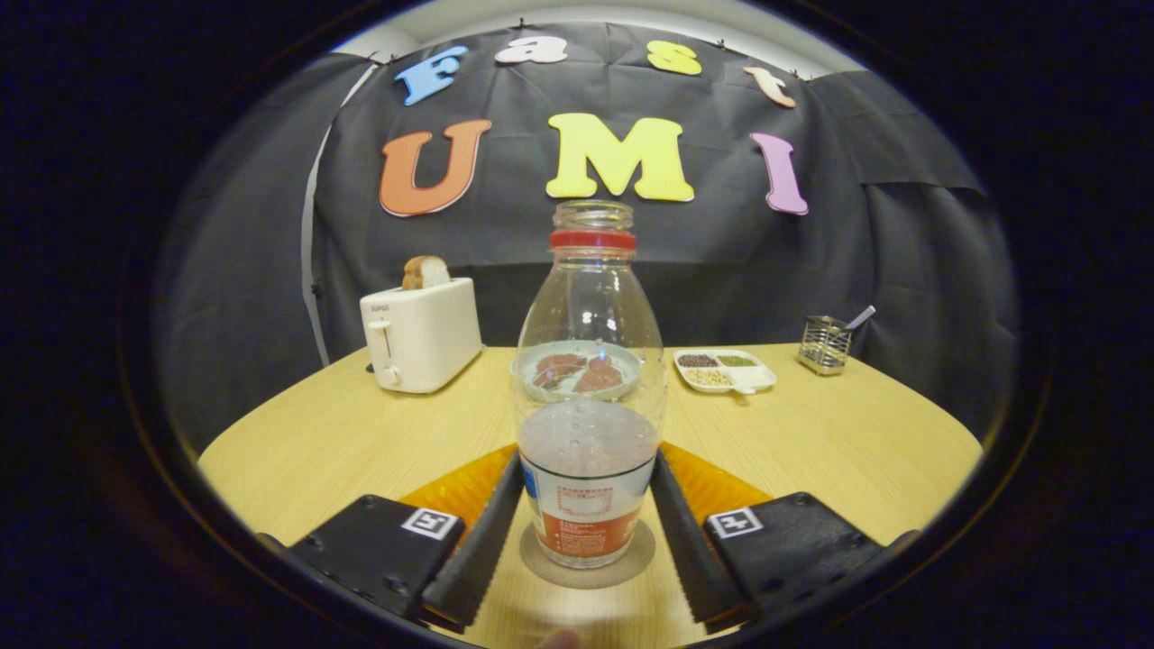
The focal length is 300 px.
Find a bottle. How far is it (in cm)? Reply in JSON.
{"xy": [587, 363], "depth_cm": 9.8}
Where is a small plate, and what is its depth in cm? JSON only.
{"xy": [751, 377], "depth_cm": 37.6}
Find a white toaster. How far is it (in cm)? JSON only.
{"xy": [422, 332], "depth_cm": 32.9}
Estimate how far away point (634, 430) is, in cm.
10.3
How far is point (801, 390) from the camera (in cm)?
33.9
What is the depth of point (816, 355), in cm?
42.7
